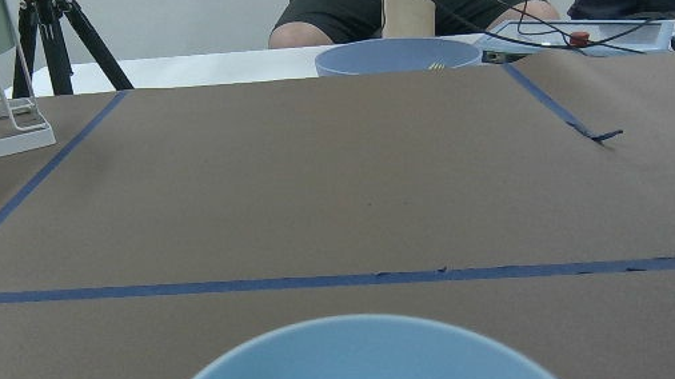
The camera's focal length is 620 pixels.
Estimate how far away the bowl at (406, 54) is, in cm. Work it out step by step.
True size ≈ 19.8 cm
Opposite edges: (315, 60), (478, 48)
Size in pixels = sqrt((478 - 315)^2 + (60 - 48)^2) = 163 px
Depth = focal length * true size / size in pixels = 620 * 19.8 / 163 = 75.3 cm
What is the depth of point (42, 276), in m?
0.335
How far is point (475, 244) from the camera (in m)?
0.327
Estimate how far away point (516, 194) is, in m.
0.375
